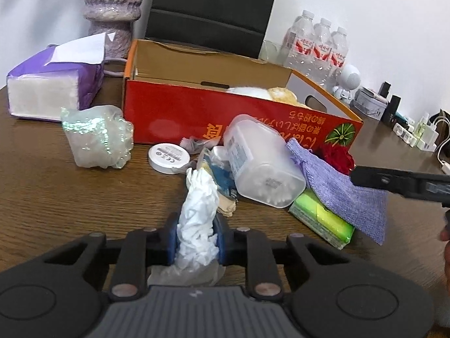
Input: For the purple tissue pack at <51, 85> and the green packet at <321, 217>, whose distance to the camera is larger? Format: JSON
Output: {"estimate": "purple tissue pack"}
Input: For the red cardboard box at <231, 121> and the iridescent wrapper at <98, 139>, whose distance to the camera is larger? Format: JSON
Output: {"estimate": "red cardboard box"}
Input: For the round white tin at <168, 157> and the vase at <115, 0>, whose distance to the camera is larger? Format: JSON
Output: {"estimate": "vase"}
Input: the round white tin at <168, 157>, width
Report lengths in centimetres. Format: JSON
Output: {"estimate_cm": 4.1}
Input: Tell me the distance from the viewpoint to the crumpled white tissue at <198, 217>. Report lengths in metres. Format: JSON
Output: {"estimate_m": 0.129}
